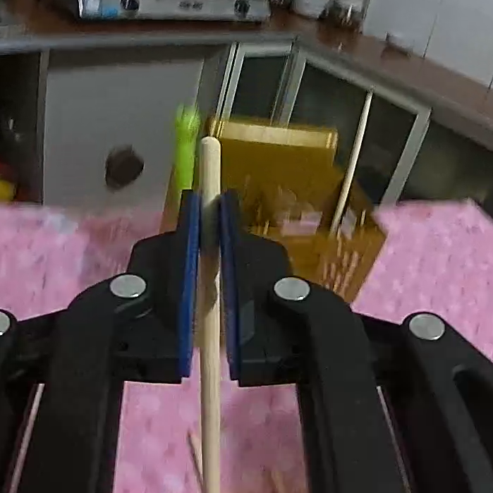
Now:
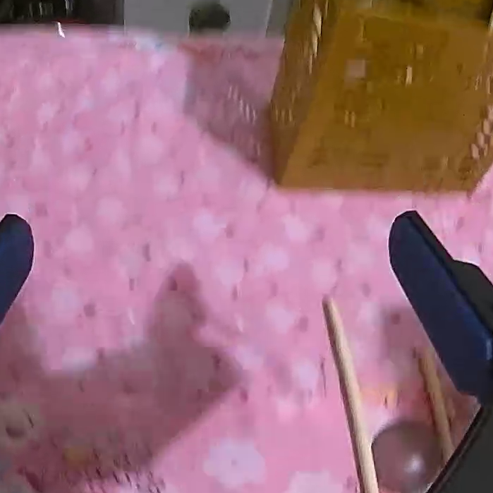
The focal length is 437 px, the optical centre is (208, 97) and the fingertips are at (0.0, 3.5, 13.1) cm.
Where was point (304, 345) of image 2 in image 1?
[171, 464]
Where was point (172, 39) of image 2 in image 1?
[76, 216]
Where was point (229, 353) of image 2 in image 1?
[114, 467]
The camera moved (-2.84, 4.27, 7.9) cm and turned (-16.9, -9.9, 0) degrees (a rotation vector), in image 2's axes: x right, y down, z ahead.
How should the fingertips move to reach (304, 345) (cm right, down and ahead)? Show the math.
Match in image 1: (171, 464)
Lens distortion: too large to triangulate
Depth ≈ 18.3 cm
Right of the camera ≈ 4.6 cm
Down from the camera ≈ 12.0 cm
From the fingertips = (right, down, depth) − fingertips = (4.6, 12.0, 18.3) − (0.0, 3.5, 13.1) = (4.6, 8.5, 5.2) cm
If I closed now, would that point be between the fingertips? no
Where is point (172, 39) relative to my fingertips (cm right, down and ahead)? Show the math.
Match in image 1: (76, 216)
Lens distortion: too large to triangulate
Depth ≈ 36.6 cm
Right of the camera = (x − centre x) × depth / focal length = (172 − 208) × 36.6 / 437 = -3.0 cm
Down from the camera = (y − centre y) × depth / focal length = (39 − 97) × 36.6 / 437 = -4.9 cm
From the fingertips = (right, down, depth) − fingertips = (-3.0, -4.9, 36.6) − (0.0, 3.5, 13.1) = (-3.0, -8.4, 23.5) cm
If I closed now, would that point be between the fingertips? no
